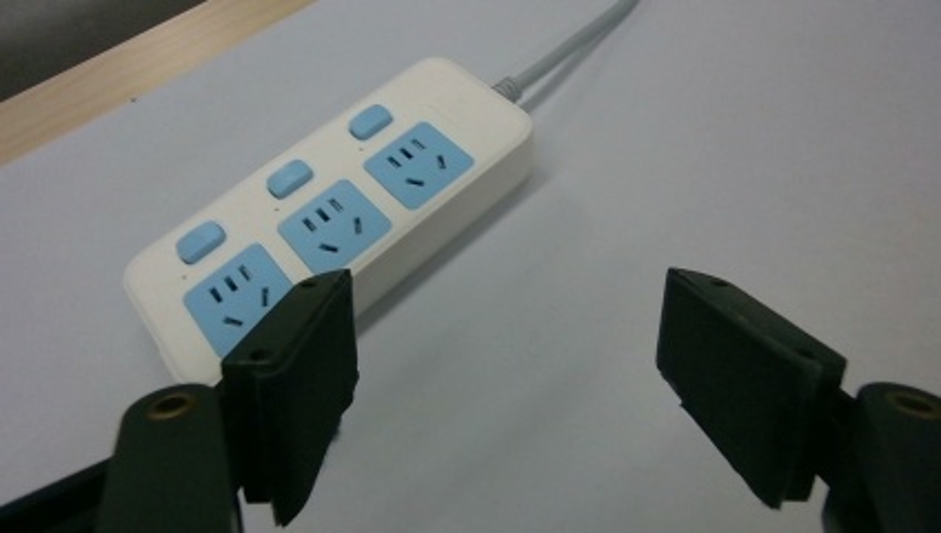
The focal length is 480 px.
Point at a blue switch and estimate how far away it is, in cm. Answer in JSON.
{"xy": [205, 238], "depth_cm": 18.5}
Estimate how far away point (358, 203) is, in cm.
18.7
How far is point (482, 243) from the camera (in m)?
0.210
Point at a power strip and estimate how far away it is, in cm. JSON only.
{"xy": [360, 200], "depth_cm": 18.8}
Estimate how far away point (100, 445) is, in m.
0.183
